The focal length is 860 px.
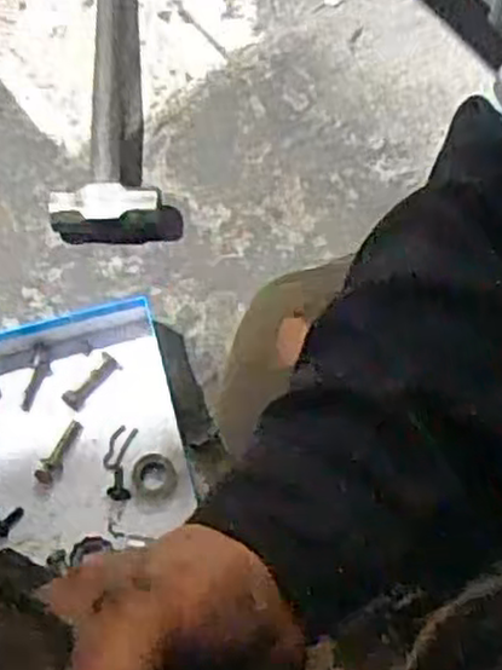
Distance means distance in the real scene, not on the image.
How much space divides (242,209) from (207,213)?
0.037 meters

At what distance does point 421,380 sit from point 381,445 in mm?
32

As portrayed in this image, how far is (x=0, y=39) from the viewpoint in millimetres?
1011

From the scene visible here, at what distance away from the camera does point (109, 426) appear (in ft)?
2.626

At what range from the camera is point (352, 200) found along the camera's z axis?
2.953 ft

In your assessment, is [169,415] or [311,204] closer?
[169,415]

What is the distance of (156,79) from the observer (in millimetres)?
980

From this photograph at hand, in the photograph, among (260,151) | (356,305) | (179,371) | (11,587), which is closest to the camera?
(356,305)

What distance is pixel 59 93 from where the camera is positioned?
97.1 centimetres

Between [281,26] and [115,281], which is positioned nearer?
[115,281]

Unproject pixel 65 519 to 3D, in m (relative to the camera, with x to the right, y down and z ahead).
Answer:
(-0.166, 0.166, 0.769)

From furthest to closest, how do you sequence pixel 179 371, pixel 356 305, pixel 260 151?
pixel 260 151 > pixel 179 371 > pixel 356 305

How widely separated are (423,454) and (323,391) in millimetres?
49

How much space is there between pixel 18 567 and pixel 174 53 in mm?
596

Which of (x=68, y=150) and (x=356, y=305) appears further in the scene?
(x=68, y=150)

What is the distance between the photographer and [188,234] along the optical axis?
886 millimetres

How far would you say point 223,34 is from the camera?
1.016 meters

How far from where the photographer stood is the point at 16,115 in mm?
962

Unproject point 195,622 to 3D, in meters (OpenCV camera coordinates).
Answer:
(-0.017, 0.089, 0.268)

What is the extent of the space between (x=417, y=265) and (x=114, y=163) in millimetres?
618

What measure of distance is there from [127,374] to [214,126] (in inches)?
12.28

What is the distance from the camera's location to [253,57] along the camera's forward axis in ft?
3.291

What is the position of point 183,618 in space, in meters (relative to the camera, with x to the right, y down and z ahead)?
(-0.021, 0.088, 0.267)
